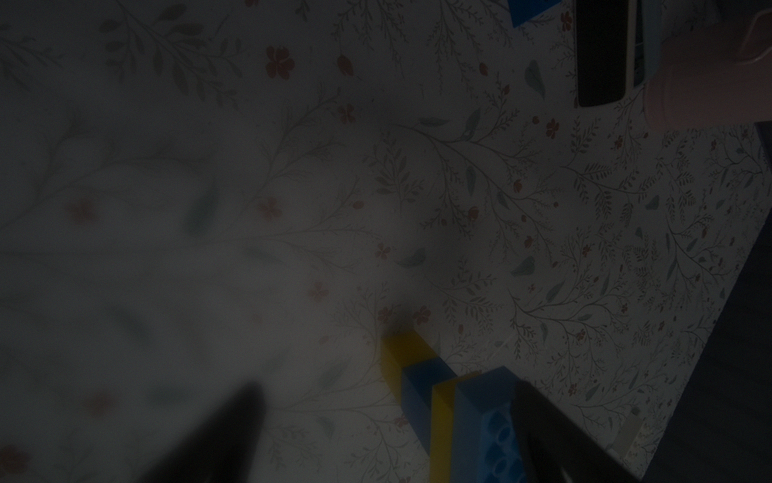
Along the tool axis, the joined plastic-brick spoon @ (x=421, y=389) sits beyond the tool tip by 5.2cm.
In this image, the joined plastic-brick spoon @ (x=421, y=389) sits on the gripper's right.
